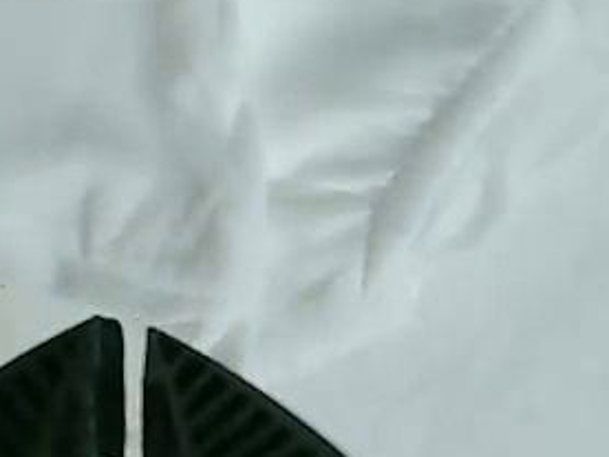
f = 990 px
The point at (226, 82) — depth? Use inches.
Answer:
7.5 in
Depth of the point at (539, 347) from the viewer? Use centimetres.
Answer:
22.3 cm
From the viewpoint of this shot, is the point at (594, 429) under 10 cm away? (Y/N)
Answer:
N
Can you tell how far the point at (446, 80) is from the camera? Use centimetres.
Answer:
19.8 cm
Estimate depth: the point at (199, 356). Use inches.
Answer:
5.0 in
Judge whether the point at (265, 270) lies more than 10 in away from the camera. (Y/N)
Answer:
N
